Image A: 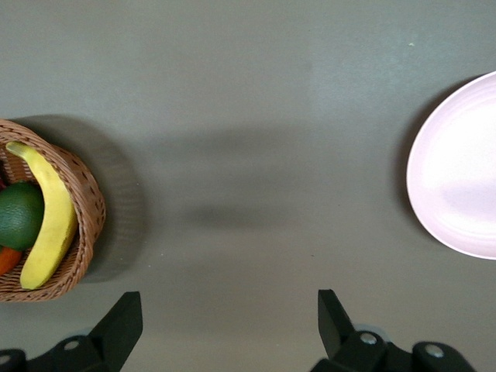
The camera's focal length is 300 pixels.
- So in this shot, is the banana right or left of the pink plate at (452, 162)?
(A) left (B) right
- A
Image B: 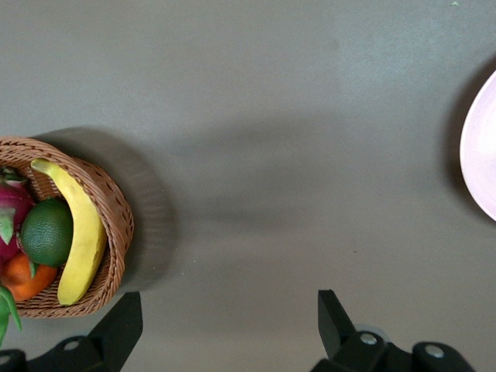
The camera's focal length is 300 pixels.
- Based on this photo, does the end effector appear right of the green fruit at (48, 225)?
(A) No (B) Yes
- B
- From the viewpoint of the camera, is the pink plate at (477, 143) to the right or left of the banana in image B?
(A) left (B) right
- B
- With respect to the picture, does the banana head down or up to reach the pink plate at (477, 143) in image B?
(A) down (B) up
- B
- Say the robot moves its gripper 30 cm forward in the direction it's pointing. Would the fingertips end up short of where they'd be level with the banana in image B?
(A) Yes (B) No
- B
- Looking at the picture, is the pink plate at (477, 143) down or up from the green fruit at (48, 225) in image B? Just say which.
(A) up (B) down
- A
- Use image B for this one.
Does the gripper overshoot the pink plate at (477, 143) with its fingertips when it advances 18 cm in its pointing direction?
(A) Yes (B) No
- A
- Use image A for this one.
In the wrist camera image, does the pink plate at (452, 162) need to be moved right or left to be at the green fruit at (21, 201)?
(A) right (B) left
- B
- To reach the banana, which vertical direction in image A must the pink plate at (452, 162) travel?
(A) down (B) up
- A
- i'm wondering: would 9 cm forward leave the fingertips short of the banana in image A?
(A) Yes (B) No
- A
